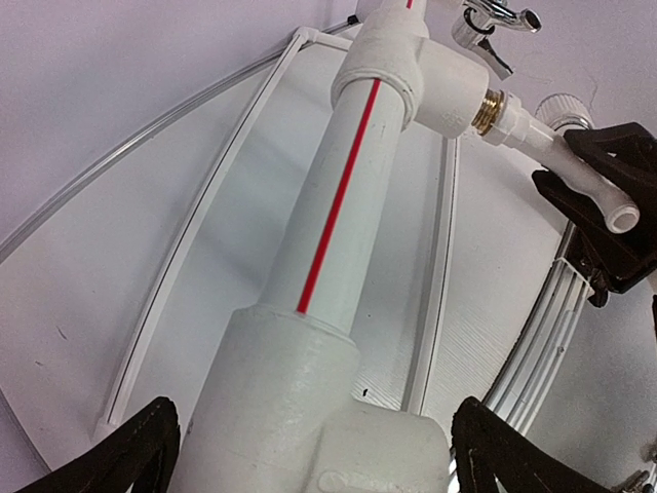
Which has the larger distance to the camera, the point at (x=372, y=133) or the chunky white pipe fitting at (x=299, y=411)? That's the point at (x=372, y=133).
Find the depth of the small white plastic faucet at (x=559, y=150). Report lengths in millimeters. Depth: 137 mm.
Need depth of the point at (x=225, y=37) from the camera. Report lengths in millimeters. Depth: 581 mm.
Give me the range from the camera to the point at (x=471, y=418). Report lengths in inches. About 3.2 in.
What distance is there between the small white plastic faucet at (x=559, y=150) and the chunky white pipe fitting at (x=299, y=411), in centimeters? That's roughly 16.0 cm.
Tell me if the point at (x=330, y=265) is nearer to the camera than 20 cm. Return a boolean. true
